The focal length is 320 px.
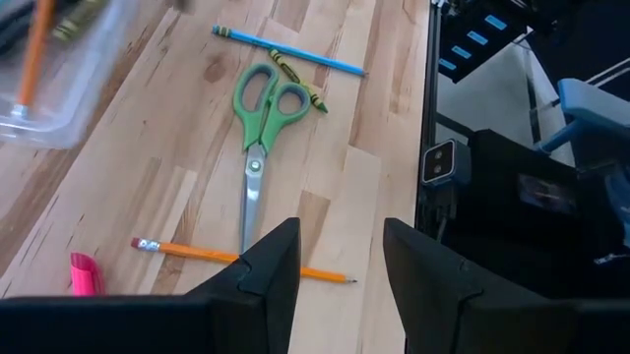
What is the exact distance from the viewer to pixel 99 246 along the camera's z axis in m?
0.23

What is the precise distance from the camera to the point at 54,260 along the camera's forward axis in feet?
0.72

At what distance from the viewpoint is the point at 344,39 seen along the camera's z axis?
405mm

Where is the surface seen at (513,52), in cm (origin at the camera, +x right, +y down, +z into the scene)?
(148.2, -96.1, 238.7)

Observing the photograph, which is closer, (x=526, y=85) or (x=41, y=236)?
(x=41, y=236)

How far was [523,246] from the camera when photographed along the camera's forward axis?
647mm

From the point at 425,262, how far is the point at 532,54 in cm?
309.8

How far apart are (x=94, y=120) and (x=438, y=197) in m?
0.33

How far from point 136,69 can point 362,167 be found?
9.40 inches

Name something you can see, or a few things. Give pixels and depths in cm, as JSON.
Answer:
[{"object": "scissors", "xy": [262, 128], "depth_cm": 31.0}]

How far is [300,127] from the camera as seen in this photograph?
1.097 ft

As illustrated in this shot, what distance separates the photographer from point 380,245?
32.4 cm

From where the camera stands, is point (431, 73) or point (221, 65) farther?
point (431, 73)

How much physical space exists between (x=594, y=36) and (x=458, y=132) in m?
1.23

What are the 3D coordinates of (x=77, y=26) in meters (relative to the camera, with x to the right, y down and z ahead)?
(-0.212, -0.136, 0.278)

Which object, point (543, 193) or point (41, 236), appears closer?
point (41, 236)

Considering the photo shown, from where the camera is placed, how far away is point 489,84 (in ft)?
6.92

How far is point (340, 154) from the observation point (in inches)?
13.46
